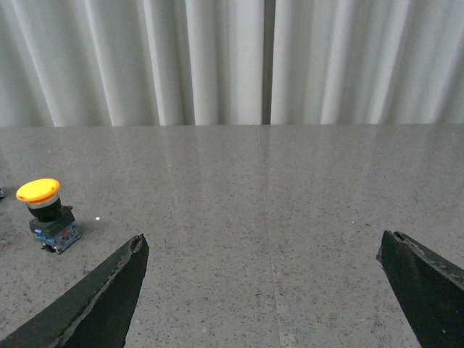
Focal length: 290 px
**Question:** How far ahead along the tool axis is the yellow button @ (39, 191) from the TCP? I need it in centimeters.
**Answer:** Still 16.3 centimeters.

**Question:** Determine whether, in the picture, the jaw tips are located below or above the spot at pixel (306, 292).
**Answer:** In the picture, the jaw tips are above the spot at pixel (306, 292).

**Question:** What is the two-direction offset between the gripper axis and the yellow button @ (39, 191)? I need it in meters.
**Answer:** Move the gripper 0.200 meters to the left and 0.085 meters down.

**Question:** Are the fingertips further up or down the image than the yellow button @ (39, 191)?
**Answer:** The fingertips are further down in the image.

